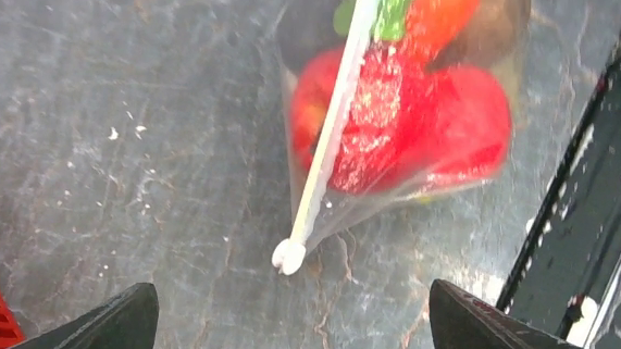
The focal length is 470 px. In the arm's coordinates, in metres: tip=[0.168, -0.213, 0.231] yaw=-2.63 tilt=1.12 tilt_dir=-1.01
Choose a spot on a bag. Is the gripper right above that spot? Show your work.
Bag: at (395, 112)
Where the gripper would land: (323, 322)
Gap right in the image: about 0.043 m
Gap up in the image: about 0.091 m
Image right, in the arm's axes = (cos(yaw), sin(yaw)) = (cos(-2.63), sin(-2.63)) = (-0.872, -0.490)
Image up, in the arm's axes = (-sin(yaw), cos(yaw)) = (0.490, -0.872)
Move = gap right * image right + gap up * image up = 0.043 * (-0.872, -0.490) + 0.091 * (0.490, -0.872) = (0.007, -0.100) m
New position = tip + move = (0.168, -0.213) + (0.007, -0.100) = (0.175, -0.313) m
Distance to move = sqrt(0.007^2 + (-0.100)^2) = 0.100 m
Lined up (within 0.02 m)? 0.100 >= 0.02, so no
